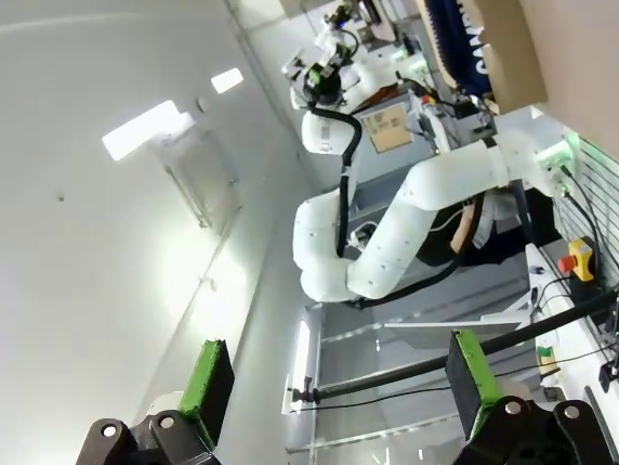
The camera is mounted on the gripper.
Does the gap between the lens and the box at pixel (504,41) exceed 0.8ft?
yes
ok so point (99,63) and point (213,125), which one is further away from the camera in this shot
point (213,125)
Tell me the distance from the viewpoint to point (172,189). Give it in feet.
8.9ft
